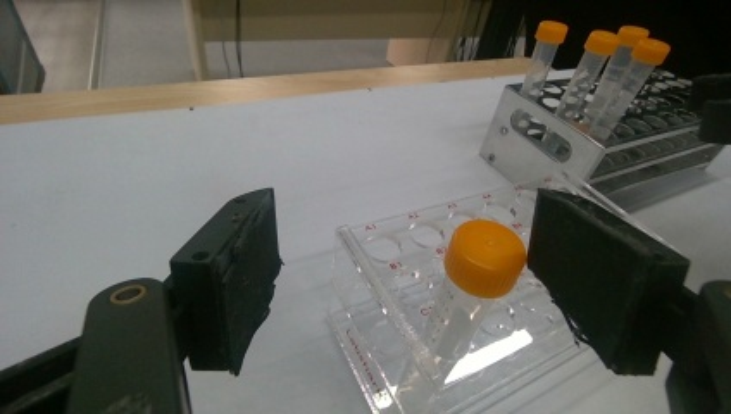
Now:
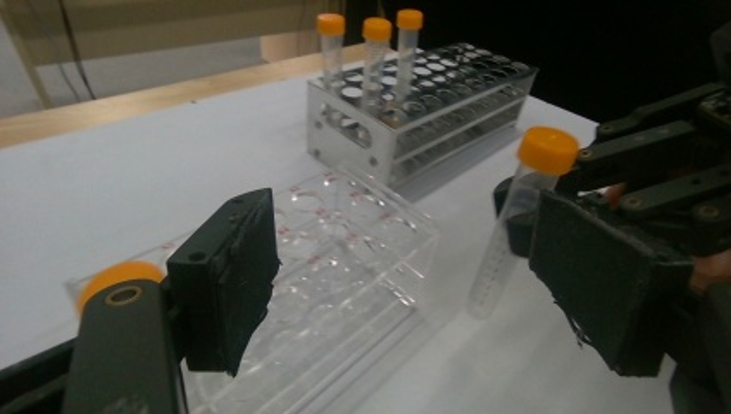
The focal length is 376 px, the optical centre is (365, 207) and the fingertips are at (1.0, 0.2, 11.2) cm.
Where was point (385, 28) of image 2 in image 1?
[613, 42]
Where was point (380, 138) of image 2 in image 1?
[582, 154]
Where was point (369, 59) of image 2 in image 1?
[583, 72]
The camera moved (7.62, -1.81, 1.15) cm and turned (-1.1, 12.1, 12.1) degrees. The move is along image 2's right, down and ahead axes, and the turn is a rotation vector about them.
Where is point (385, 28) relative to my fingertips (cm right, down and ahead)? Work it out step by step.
Same point in image 1: (613, 42)
Lens distortion: small
Corrected for the turn = (613, 42) rotated by (1.1, -12.1, -12.1) degrees = (478, 13)
Disparity in x = 478 - 385 = 93 px
Pixels from centre = 478 - 365 = 113 px
Depth = (focal length * move right - pixels from centre * move ahead) / disparity = (376 * 7.62 - 113 * 1.15) / 93 = (2865.12 - 129.95) / 93 = 2735.17 / 93 = 29.4 cm
Right of the camera = (x - centre x) * depth / focal length = (385 - 365) * 29.4 / 376 = 1.6 cm
Down from the camera = (y - centre y) * depth / focal length = (28 - 207) * 29.4 / 376 = -14.0 cm
Offset = (right, down, depth) - fingertips = (1.6, -14.0, 29.4) - (1.0, 0.2, 11.2) = (0.6, -14.2, 18.2) cm
Between the fingers? no
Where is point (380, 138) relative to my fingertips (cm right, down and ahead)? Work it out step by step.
Same point in image 1: (582, 154)
Lens distortion: small
Corrected for the turn = (582, 154) rotated by (1.1, -12.1, -12.1) degrees = (473, 119)
Disparity in x = 473 - 380 = 93 px
Pixels from centre = 473 - 365 = 108 px
Depth = (focal length * move right - pixels from centre * move ahead) / disparity = (376 * 7.62 - 108 * 1.15) / 93 = (2865.12 - 124.2) / 93 = 2740.92 / 93 = 29.5 cm
Right of the camera = (x - centre x) * depth / focal length = (380 - 365) * 29.5 / 376 = 1.2 cm
Down from the camera = (y - centre y) * depth / focal length = (138 - 207) * 29.5 / 376 = -5.4 cm
Offset = (right, down, depth) - fingertips = (1.2, -5.4, 29.5) - (1.0, 0.2, 11.2) = (0.2, -5.6, 18.3) cm
Between the fingers? no
